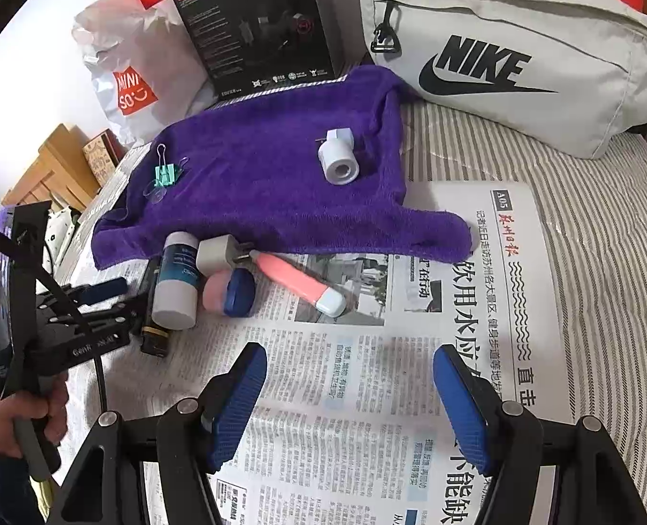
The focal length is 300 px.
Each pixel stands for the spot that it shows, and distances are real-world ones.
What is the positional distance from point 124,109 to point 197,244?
0.367 metres

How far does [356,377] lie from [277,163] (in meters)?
0.219

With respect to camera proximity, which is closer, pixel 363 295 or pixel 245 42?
pixel 363 295

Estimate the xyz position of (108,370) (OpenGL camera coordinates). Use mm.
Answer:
(-206, -98, -210)

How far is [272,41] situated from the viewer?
338mm

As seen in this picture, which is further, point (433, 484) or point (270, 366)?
point (270, 366)

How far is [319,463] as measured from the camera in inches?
5.49

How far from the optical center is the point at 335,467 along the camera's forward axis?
13.6 centimetres

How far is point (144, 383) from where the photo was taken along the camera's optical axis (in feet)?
0.637

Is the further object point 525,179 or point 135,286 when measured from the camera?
point 135,286

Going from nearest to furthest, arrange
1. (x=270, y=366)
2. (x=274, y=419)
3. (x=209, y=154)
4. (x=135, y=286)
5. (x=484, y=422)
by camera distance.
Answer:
(x=484, y=422) < (x=274, y=419) < (x=270, y=366) < (x=135, y=286) < (x=209, y=154)

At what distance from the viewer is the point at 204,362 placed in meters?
0.195

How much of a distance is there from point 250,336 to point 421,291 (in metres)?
0.120

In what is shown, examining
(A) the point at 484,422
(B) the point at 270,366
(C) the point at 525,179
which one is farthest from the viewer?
(C) the point at 525,179

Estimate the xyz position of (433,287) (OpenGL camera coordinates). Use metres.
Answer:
(0.071, -0.016, -0.180)

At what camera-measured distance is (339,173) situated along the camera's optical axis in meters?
0.236

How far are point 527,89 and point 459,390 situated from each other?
0.894 feet

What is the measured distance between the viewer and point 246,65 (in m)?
0.379

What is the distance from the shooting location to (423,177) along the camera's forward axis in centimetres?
23.4

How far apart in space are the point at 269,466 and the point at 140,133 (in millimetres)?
553

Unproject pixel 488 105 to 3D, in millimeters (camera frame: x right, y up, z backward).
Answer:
(163, 162, -234)

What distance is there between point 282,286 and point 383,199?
95 millimetres

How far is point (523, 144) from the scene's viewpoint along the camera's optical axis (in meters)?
0.231
